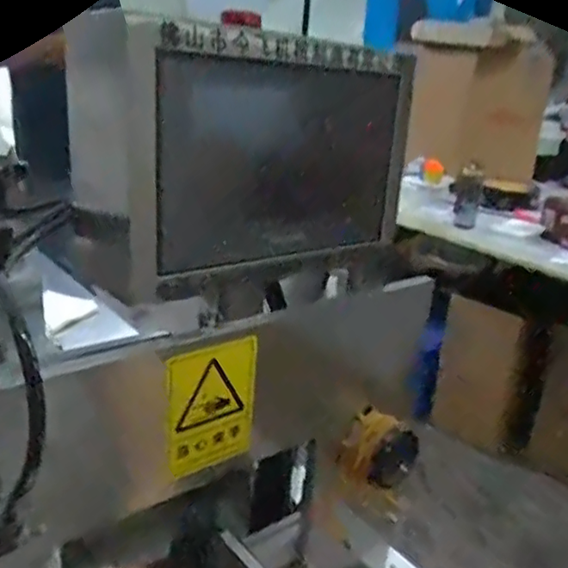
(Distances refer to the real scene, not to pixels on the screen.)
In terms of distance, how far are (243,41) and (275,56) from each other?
0.025 metres

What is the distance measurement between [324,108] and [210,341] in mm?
192

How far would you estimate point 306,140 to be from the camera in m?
0.432

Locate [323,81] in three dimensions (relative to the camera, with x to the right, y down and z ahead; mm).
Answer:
(27, -141, 417)

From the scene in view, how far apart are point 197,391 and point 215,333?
0.035 metres

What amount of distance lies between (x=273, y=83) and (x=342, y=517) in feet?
1.407

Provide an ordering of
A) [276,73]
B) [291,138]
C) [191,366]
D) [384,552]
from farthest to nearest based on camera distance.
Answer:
[384,552]
[291,138]
[276,73]
[191,366]

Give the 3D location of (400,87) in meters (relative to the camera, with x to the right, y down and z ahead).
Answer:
(0.086, -0.144, 0.440)

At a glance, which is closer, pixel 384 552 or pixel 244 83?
pixel 244 83

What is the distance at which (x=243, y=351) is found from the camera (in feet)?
1.157

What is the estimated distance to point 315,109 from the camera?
422 mm

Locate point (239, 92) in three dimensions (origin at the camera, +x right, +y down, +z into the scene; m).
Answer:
(-0.027, -0.119, 0.372)

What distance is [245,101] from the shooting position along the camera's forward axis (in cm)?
37.9

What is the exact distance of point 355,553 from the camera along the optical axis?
58.5 centimetres

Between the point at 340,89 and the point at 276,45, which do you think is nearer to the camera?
the point at 276,45

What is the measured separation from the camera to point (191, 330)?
343 mm

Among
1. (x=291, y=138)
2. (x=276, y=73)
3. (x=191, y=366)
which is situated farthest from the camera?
(x=291, y=138)

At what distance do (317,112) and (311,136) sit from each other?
0.75 inches

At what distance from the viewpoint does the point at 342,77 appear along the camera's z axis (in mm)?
420

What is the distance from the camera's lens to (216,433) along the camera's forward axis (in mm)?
359

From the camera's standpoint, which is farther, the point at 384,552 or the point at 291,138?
the point at 384,552

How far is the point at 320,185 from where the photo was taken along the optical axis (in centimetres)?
47.2
